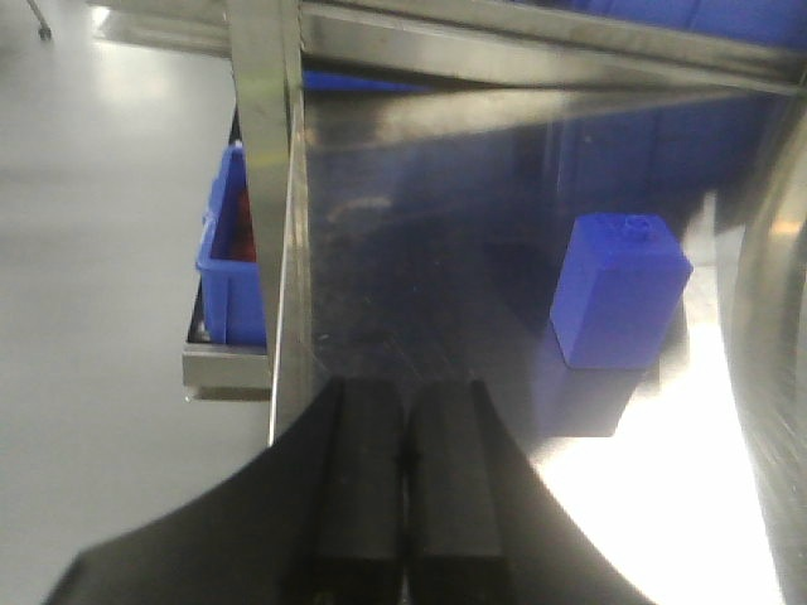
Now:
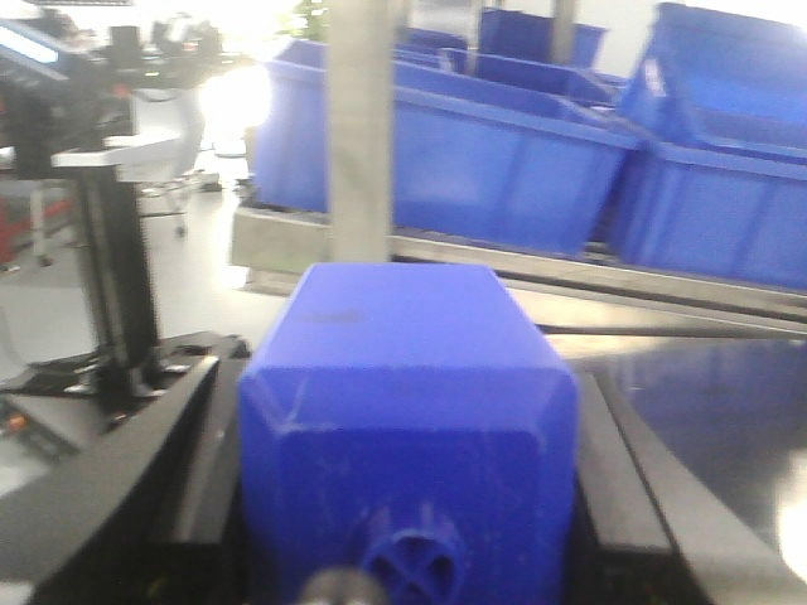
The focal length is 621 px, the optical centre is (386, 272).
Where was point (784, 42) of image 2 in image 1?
out of view
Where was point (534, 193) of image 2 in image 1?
out of view
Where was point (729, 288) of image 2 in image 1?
[680, 38]
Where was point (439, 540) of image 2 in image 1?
moved
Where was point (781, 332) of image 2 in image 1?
[729, 85]
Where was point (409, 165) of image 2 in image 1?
out of view
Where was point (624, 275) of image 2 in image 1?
[571, 22]
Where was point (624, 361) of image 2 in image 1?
[567, 114]
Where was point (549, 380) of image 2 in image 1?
moved
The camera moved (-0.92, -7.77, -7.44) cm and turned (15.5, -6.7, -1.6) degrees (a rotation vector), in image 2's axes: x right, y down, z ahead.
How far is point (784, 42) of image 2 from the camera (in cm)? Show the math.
Same point in image 1: out of view, so can't triangulate
Estimated depth ≈ 92.0 cm
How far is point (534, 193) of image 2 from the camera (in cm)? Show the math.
Same point in image 1: out of view, so can't triangulate
Estimated depth ≈ 79.4 cm
